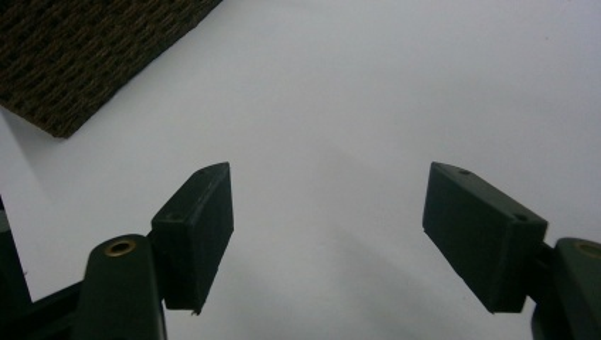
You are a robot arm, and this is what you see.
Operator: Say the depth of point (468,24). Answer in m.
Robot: Approximately 0.229 m
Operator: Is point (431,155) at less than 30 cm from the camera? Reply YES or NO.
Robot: YES
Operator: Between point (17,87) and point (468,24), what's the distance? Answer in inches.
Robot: Approximately 15.1 in
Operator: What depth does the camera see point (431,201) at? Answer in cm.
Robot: Approximately 9.9 cm
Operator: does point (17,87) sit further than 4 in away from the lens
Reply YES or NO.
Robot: YES
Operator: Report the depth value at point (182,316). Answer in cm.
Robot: Approximately 19.1 cm
